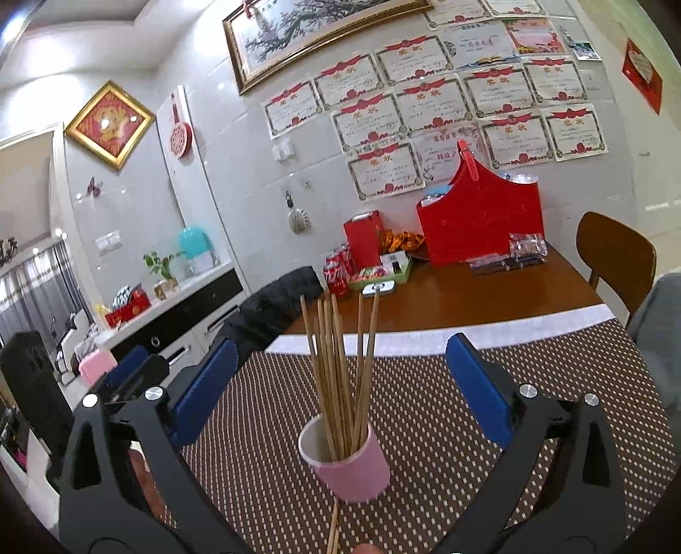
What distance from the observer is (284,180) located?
3.724 feet

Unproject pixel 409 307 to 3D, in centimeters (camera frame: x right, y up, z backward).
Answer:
(16.9, -11.4, -64.0)

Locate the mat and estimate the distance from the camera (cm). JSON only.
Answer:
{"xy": [426, 426], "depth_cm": 30.2}

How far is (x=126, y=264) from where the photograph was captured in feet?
3.525

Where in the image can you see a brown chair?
(617, 260)

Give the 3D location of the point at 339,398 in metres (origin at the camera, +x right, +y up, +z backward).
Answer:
(-0.002, -0.147, -0.259)

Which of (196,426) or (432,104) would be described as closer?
(196,426)

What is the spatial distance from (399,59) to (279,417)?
1.143 m

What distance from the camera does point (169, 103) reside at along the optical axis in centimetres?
116.6

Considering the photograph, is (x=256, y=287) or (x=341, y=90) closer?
(x=341, y=90)

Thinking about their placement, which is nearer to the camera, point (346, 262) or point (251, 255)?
point (346, 262)

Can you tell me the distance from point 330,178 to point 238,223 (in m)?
0.601

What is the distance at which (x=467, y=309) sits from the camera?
21.10 inches

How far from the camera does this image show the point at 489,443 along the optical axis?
0.759 ft

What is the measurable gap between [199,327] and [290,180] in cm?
84.3

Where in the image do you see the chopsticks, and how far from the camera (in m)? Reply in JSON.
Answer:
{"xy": [341, 375], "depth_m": 0.266}

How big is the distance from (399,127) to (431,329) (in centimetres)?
73.0

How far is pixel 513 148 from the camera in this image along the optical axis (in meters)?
0.730

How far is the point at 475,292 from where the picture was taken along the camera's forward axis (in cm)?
58.8

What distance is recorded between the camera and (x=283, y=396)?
457 mm
